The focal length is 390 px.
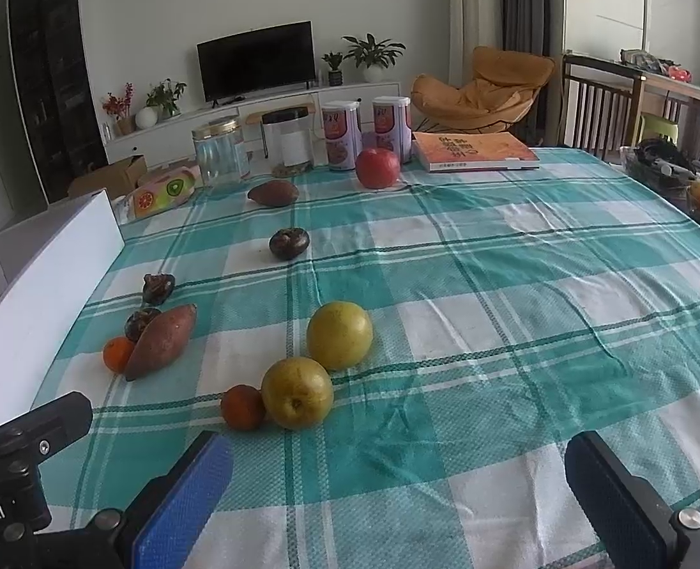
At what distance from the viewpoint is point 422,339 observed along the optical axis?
31.1 cm

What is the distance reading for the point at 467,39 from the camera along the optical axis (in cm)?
233.7

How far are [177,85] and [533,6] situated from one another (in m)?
2.58

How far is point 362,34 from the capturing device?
251.8 cm

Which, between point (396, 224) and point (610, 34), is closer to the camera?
point (396, 224)

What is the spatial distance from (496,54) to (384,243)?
234.5 cm

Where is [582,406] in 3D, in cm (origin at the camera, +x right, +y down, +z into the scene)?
(16.4, 8.5, 23.3)

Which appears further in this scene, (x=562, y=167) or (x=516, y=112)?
(x=516, y=112)

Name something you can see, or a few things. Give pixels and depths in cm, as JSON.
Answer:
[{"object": "pears", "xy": [297, 392], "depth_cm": 23.5}]

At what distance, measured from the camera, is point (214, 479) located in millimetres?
98

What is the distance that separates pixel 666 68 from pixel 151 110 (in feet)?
11.87

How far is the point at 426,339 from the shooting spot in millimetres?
310

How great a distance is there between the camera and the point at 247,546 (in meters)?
0.18

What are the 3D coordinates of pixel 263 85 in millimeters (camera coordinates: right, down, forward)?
(-683, -1502, 2658)

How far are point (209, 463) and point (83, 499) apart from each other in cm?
22.7

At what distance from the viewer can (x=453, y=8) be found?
7.457 feet

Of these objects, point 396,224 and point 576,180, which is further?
point 576,180

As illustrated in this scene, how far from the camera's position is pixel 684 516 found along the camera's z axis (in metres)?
0.05
